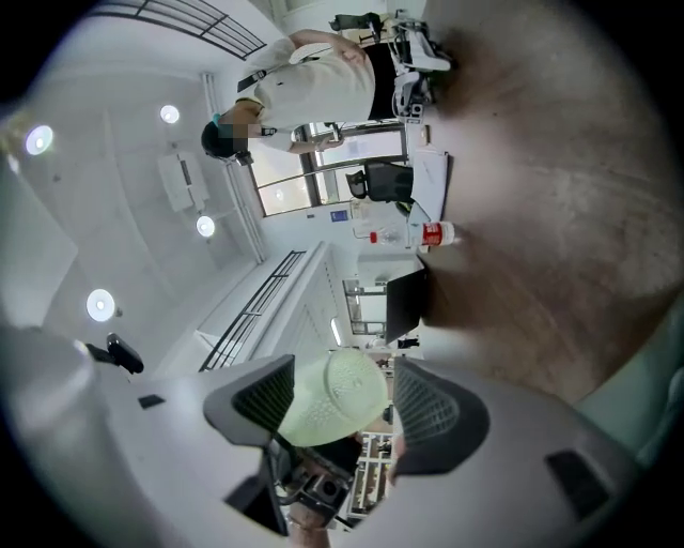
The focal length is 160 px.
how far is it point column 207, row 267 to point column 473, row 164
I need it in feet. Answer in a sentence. Measured in 3D, the distance from point column 207, row 267 to point column 473, row 164 is 17.5 ft.
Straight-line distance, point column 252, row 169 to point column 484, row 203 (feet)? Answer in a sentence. The estimated distance from point column 484, row 203 to point column 252, row 169 is 17.6 ft.
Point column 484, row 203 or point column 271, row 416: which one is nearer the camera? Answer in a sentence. Of point column 484, row 203 and point column 271, row 416, the shallower in depth is point column 271, row 416.
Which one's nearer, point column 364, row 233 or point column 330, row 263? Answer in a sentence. Looking at point column 364, row 233 and point column 330, row 263, what sits nearer the lens is point column 364, row 233.
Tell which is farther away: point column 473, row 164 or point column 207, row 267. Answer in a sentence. Comparing point column 207, row 267 and point column 473, row 164, the more distant object is point column 207, row 267.
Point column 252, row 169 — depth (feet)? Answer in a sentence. The z-distance from the camera to point column 252, row 169 is 12.2 ft.
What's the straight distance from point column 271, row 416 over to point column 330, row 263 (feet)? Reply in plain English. Straight-line distance, point column 271, row 416 to point column 330, row 263: 15.2 ft.
